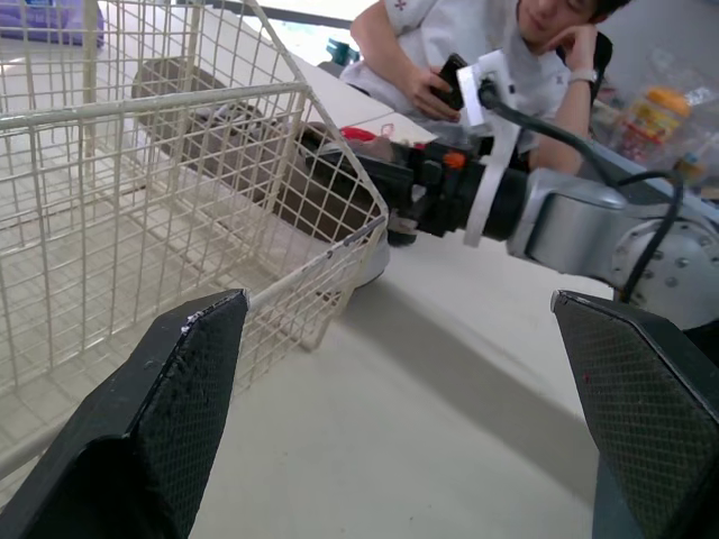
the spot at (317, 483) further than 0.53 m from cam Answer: No
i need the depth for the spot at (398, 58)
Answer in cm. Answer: 91.3 cm or so.
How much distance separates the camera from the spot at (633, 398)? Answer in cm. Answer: The camera is 7.3 cm from the spot at (633, 398).
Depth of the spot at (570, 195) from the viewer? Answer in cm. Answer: Roughly 27.1 cm.
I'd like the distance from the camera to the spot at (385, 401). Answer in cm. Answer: I'd say 27.5 cm.
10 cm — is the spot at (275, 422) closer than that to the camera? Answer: No
